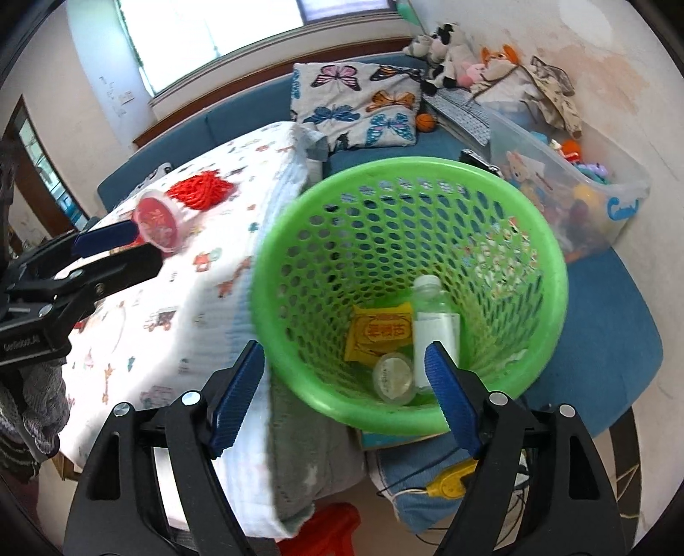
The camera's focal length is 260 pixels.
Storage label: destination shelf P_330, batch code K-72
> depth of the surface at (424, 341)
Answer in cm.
approximately 32.0 centimeters
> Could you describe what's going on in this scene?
A bright green perforated basket holding a few items, including a bottle and a yellow packet, is in front of a gripper with blue-padded fingers. To the left is a surface covered with a white patterned cloth, and behind are a blue cushioned bench, a butterfly-print pillow and a clear bin with toys. A window lets in light at the back of the room.
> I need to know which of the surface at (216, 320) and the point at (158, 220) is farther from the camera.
the point at (158, 220)
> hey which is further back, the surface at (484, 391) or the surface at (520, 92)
the surface at (520, 92)
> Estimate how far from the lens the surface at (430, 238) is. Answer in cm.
approximately 33.8 centimeters
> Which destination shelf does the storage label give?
The label gives shelf P_330.
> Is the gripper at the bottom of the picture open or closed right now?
The gripper is open.
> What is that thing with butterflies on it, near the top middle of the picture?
It's a white pillow with a colourful butterfly print.
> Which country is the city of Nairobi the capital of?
Kenya
